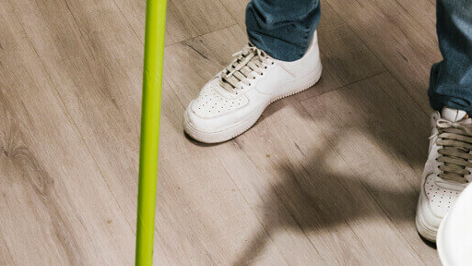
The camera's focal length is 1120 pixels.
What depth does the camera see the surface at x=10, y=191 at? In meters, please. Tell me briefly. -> 1.61 meters or so.
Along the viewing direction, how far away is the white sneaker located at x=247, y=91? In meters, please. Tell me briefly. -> 1.68 meters, roughly.
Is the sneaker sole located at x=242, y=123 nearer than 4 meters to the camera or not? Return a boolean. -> True
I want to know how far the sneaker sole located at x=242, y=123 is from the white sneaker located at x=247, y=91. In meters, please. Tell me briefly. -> roughly 0.05 meters
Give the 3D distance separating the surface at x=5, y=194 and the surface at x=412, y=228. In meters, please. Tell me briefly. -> Just about 0.58 meters.
